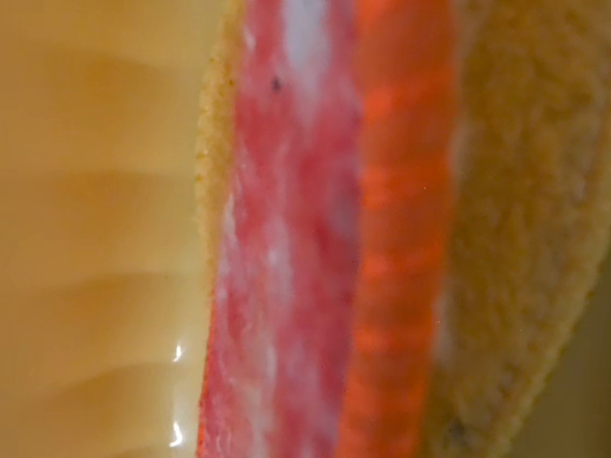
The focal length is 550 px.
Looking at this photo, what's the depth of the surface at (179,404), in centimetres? about 13.3 cm
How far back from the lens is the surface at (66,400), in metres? about 0.117 m
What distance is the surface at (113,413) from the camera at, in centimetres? about 12.7 cm
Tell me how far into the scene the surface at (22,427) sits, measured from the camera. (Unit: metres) about 0.110 m
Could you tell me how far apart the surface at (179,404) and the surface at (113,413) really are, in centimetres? about 1.6 cm
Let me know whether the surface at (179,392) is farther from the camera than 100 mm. yes
